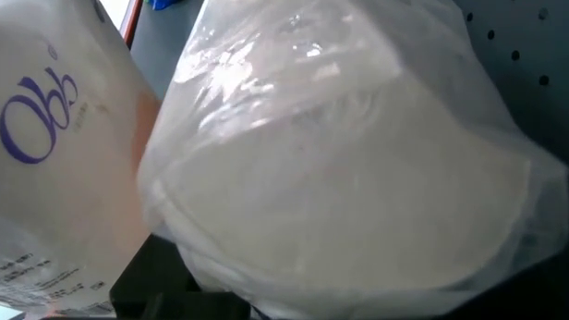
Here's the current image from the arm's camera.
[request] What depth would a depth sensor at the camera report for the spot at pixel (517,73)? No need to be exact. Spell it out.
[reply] one hundred eighty-one millimetres
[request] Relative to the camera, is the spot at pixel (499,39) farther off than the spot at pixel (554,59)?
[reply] yep
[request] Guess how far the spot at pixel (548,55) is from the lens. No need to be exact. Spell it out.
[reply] one hundred sixty-four millimetres
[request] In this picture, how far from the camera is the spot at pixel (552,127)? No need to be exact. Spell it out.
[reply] one hundred sixty-three millimetres
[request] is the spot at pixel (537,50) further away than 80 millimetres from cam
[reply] yep
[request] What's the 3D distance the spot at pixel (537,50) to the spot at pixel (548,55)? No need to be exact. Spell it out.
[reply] eight millimetres
